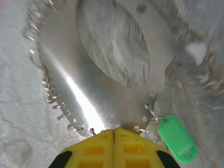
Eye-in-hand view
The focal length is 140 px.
width (the green key tag at pixel <174, 138>) - 2 cm
